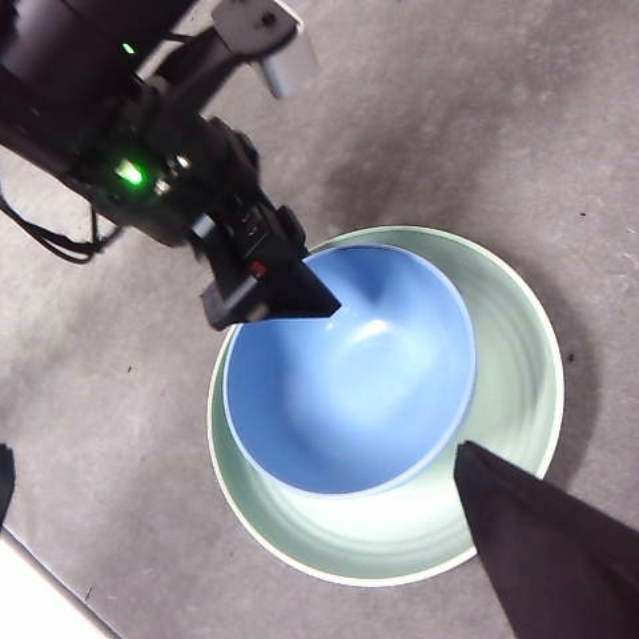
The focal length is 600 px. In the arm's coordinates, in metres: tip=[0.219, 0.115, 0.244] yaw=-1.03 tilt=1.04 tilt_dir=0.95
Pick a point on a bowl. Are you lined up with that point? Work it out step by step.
Bowl: pixel (344, 402)
Spot straight below the gripper: (499, 588)
Error right in the image ≈ -0.061 m
Error up in the image ≈ 0.101 m
Image right, in the arm's axes = (cos(yaw), sin(yaw)) = (cos(-1.03), sin(-1.03)) = (0.515, -0.857)
Image up, in the arm's axes = (-sin(yaw), cos(yaw)) = (0.857, 0.515)
Move = error right × image right + error up × image up = -0.061 × (0.515, -0.857) + 0.101 × (0.857, 0.515) = (0.055, 0.104) m
Goal = tip + move = (0.219, 0.115) + (0.055, 0.104) = (0.274, 0.219) m
Distance to move = √(0.055² + 0.104²) = 0.118 m
Lined up (within 0.02 m)? 0.118 ≥ 0.02, so no
